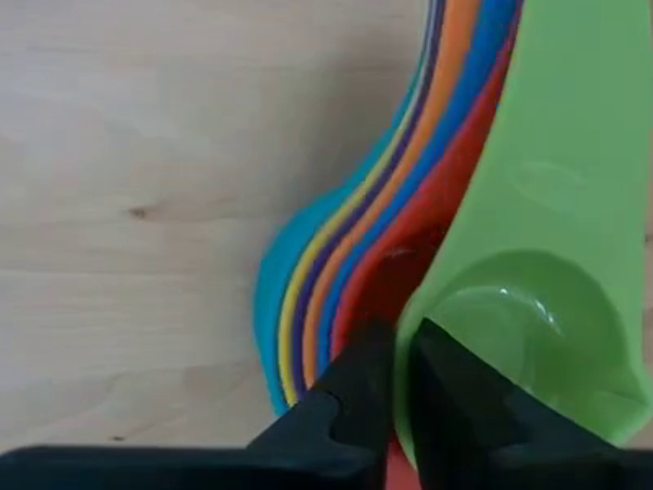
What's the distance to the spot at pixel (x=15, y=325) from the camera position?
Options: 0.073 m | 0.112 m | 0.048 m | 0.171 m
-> 0.171 m
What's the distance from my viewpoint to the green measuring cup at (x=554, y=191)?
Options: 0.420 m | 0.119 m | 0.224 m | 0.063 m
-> 0.119 m
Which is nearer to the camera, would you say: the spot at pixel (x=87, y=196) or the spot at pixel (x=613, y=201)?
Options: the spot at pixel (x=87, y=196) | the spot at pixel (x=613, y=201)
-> the spot at pixel (x=613, y=201)
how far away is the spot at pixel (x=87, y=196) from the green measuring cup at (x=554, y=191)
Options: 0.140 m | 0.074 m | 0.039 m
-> 0.140 m
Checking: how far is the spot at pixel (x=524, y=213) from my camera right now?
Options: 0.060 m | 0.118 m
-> 0.118 m
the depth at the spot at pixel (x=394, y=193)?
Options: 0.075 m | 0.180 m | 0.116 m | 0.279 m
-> 0.116 m
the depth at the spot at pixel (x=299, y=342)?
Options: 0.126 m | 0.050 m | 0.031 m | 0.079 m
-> 0.126 m
